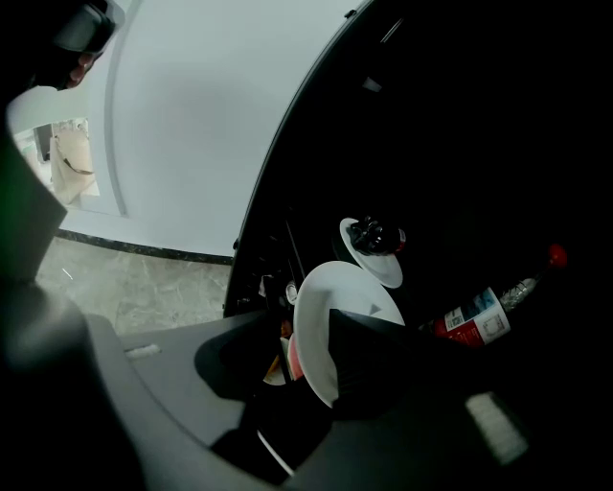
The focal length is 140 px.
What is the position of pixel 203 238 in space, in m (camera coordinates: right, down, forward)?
(-0.488, -0.025, 0.598)

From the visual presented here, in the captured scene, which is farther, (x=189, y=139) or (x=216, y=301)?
(x=216, y=301)

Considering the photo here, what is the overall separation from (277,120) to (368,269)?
0.443 m

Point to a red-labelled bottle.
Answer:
[479,324]

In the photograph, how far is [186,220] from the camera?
1.629 feet

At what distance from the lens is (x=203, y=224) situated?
1.780 ft

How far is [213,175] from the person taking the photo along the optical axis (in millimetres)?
402

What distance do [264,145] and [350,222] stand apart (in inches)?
13.80

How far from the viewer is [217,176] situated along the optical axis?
413 millimetres

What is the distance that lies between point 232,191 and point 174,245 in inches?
17.68

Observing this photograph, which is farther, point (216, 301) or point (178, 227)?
point (216, 301)

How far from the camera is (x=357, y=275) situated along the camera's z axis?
16.4 cm

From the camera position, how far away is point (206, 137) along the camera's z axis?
310mm

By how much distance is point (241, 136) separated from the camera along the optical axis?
13.44 inches

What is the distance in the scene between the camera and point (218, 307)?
0.639m

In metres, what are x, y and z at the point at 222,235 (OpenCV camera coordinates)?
(-0.392, -0.038, 0.616)

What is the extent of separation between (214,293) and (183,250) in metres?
0.279

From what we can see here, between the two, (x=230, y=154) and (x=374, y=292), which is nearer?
(x=374, y=292)
